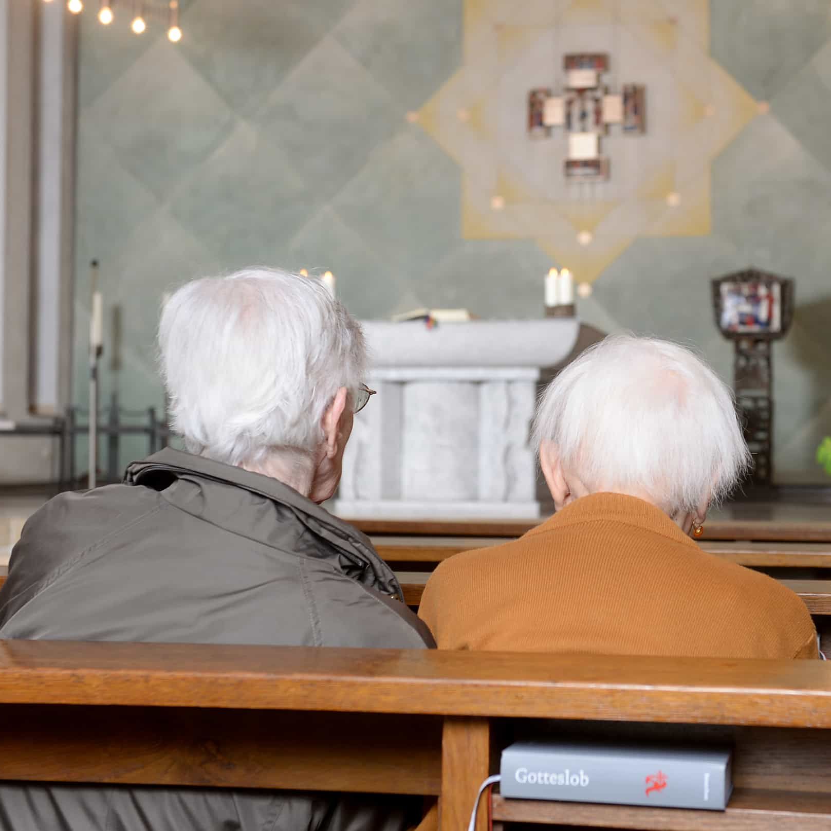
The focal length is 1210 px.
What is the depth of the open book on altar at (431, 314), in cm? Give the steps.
Edge pixels: (393, 316), (471, 316)
Real span ≈ 29.4 cm
Span in pixels = 471 - 393 = 78 px
Distance from the camera = focal length × real span / span in pixels = 1210 × 29.4 / 78 = 456.1 cm
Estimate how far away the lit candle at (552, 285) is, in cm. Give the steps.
Edge pixels: (552, 267), (550, 307)
Real span ≈ 16.7 cm
Span in pixels = √((552 - 550)² + (307 - 267)²) = 40 px
Distance from the camera = focal length × real span / span in pixels = 1210 × 16.7 / 40 = 505.2 cm
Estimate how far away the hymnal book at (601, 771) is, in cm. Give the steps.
Edge pixels: (499, 768), (731, 780)
Real span ≈ 19.2 cm
Span in pixels = √((731 - 499)² + (780 - 768)²) = 232 px
Distance from the camera = focal length × real span / span in pixels = 1210 × 19.2 / 232 = 100.1 cm
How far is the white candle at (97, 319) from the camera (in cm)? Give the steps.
Edge pixels: (97, 291), (96, 347)
Real span ≈ 31.0 cm
Span in pixels = √((97 - 96)² + (347 - 291)²) = 56 px
Distance from the camera = focal length × real span / span in pixels = 1210 × 31.0 / 56 = 669.8 cm
